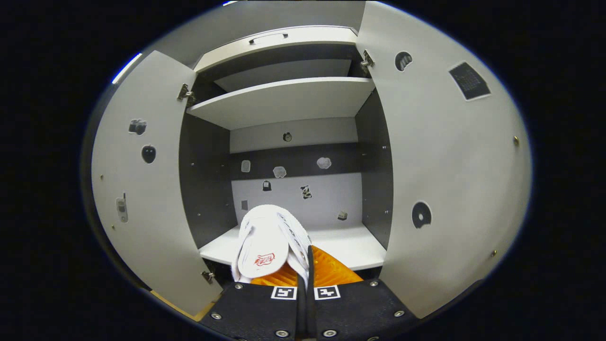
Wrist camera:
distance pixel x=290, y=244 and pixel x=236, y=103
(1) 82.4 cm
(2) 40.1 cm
2
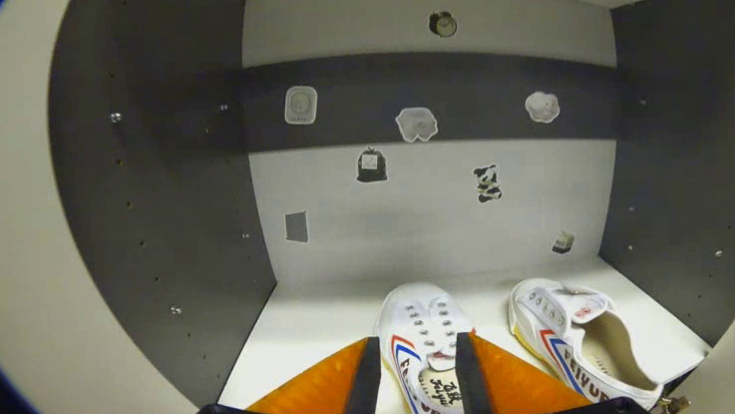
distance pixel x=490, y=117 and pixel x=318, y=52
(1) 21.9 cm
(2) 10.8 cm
1
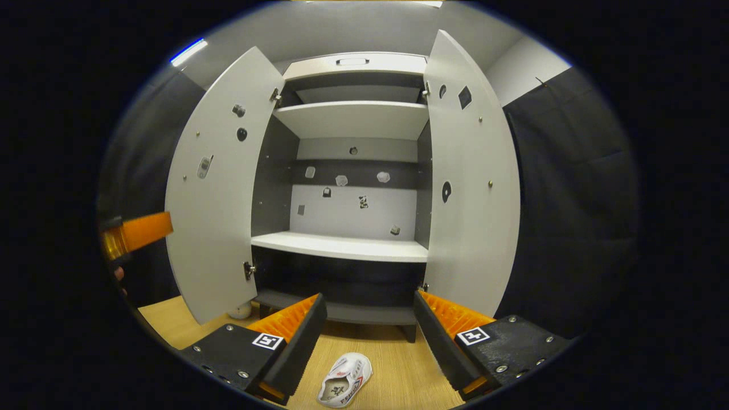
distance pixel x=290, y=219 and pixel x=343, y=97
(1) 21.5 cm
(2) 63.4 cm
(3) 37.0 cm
2
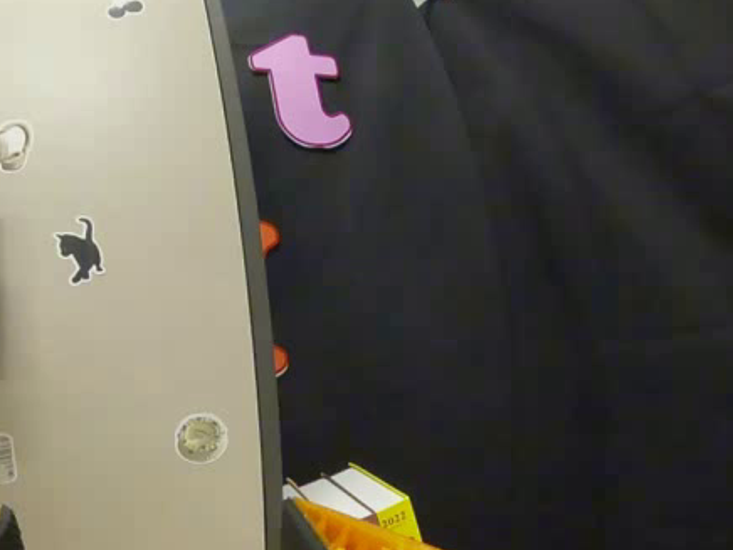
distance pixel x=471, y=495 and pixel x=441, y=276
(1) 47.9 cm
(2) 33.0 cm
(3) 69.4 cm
1
